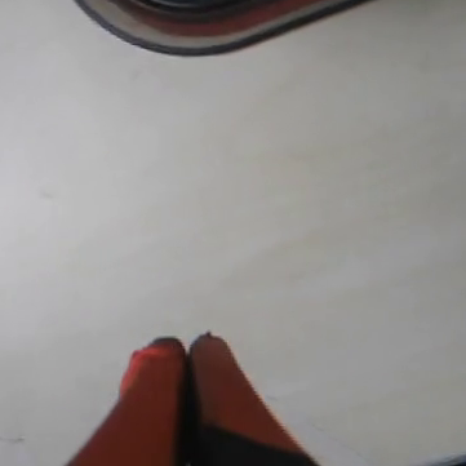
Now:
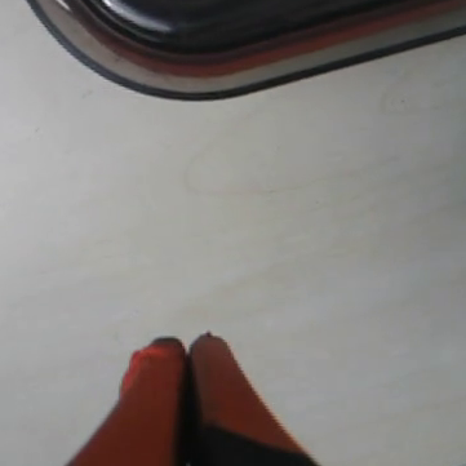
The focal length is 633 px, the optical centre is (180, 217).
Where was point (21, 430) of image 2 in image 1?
[86, 393]
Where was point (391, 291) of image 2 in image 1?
[438, 253]
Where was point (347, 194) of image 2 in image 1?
[385, 156]
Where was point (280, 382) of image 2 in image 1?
[328, 348]
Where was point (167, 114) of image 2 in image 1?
[203, 88]
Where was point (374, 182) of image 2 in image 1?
[412, 142]
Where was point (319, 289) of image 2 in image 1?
[362, 253]
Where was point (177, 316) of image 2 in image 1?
[223, 283]
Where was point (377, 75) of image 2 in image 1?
[407, 34]
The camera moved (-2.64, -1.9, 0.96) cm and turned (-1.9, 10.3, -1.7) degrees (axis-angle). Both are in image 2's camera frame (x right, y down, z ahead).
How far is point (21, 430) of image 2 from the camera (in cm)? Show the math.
Same point in image 1: (86, 393)
Lens distortion: small
Corrected for the turn = (86, 393) rotated by (1.9, -10.3, 1.7) degrees = (-39, 373)
Shift in x = -39 - 21 = -60 px
Pixels from centre = -39 - 180 = -219 px
Depth = (focal length * move right - pixels from centre * move ahead) / shift = (633 * (-2.64) - (-219) * 0.96) / (-60) = (-1671.12 - (-210.24)) / (-60) = -1460.88 / (-60) = 24.3 cm
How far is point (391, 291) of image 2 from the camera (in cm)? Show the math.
Same point in image 1: (438, 253)
Lens distortion: small
Corrected for the turn = (438, 253) rotated by (1.9, -10.3, 1.7) degrees = (312, 236)
Shift in x = 312 - 391 = -79 px
Pixels from centre = 312 - 180 = 132 px
Depth = (focal length * move right - pixels from centre * move ahead) / shift = (633 * (-2.64) - 132 * 0.96) / (-79) = (-1671.12 - 126.72) / (-79) = -1797.84 / (-79) = 22.8 cm
